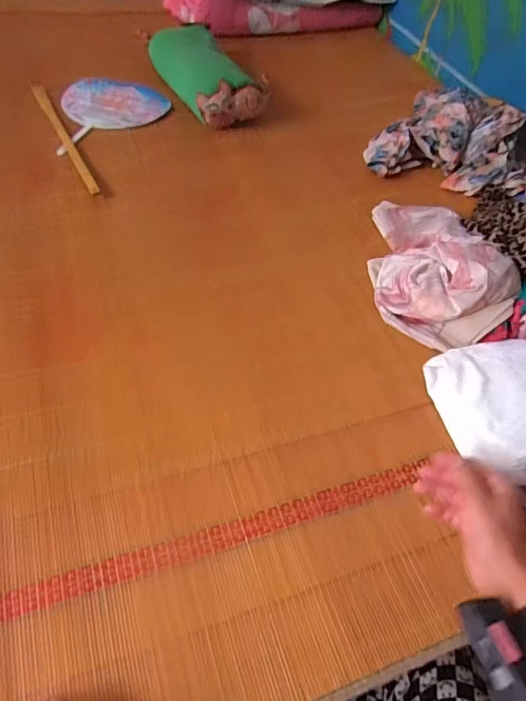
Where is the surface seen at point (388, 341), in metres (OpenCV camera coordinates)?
(0.183, -0.013, 0.665)

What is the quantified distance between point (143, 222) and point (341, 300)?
1.182 ft

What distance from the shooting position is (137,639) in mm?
433

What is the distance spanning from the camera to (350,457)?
1.822 ft

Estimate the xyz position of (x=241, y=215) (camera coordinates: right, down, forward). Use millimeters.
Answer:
(-38, -236, 794)

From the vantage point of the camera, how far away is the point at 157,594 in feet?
1.495

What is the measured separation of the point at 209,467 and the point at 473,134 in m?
0.852

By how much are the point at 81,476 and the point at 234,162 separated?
666 mm

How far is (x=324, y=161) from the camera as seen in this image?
3.049 feet

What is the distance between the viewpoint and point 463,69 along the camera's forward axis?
1135 millimetres

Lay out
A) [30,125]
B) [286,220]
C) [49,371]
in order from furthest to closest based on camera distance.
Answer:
[30,125] > [286,220] > [49,371]

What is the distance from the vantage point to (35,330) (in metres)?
0.627

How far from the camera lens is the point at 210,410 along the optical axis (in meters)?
0.576

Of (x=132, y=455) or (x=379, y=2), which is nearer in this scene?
(x=132, y=455)

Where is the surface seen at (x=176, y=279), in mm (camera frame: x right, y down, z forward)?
(-131, -107, 690)

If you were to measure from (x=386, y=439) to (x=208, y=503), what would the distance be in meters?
0.234

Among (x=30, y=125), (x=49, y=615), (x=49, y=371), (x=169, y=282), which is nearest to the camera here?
(x=49, y=615)

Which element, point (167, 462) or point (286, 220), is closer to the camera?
point (167, 462)

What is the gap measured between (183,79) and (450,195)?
0.667m

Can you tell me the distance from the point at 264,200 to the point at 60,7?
1.058m

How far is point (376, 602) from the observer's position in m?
0.468

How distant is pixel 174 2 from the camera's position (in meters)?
1.362

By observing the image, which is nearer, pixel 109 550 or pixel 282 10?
pixel 109 550
